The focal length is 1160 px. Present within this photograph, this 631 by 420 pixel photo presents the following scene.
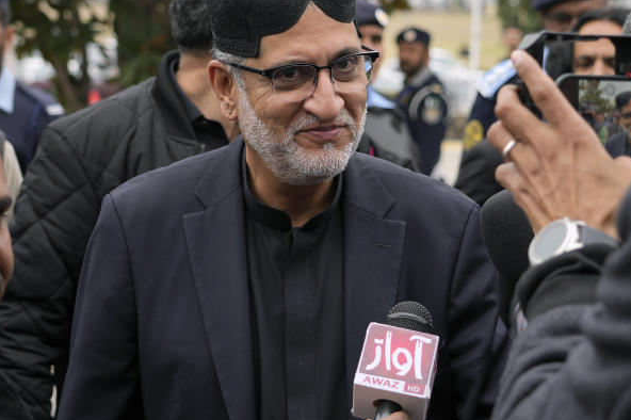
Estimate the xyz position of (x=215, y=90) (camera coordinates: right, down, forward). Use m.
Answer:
(-0.28, -0.33, 3.22)

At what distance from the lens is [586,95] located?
2094mm

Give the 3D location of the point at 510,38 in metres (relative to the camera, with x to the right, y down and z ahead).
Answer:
(1.76, -1.55, 10.51)

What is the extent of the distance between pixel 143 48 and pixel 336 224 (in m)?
5.36

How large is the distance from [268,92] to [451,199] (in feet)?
1.79

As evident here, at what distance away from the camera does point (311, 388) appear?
2.69 metres

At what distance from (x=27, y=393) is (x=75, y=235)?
1.71 ft

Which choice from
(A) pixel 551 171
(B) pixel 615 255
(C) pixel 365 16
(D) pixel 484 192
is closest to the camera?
(B) pixel 615 255

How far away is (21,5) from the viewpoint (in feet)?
27.4

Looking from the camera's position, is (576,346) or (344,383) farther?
(344,383)

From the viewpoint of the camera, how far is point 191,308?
108 inches

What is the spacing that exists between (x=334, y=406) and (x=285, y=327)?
0.22 meters

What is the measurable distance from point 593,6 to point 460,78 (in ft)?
84.1

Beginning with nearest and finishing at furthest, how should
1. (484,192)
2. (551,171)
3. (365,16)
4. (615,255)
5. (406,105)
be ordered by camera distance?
1. (615,255)
2. (551,171)
3. (484,192)
4. (365,16)
5. (406,105)

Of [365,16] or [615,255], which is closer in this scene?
[615,255]

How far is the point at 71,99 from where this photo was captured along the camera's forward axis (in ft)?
28.6

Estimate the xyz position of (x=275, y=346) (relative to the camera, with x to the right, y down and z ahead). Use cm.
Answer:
(-9, 32, 273)

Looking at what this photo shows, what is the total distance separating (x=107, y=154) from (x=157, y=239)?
1077 mm

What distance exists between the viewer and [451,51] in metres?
50.5

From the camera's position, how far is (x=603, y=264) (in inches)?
70.5

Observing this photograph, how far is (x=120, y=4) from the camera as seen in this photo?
8.16m

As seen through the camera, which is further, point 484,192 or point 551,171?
point 484,192

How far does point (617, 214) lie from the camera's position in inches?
61.8
